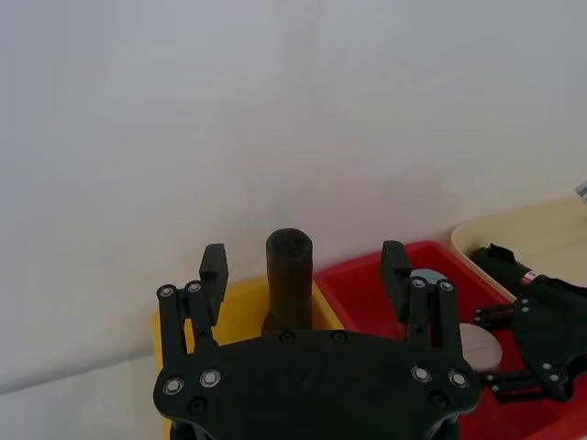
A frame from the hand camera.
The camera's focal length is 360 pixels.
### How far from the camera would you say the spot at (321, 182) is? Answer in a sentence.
It's about 38.9 cm away.

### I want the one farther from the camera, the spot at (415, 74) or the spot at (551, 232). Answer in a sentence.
I think the spot at (551, 232).

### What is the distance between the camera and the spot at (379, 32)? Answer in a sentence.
It's 33.1 cm away.

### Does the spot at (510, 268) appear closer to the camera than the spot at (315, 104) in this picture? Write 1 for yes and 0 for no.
0

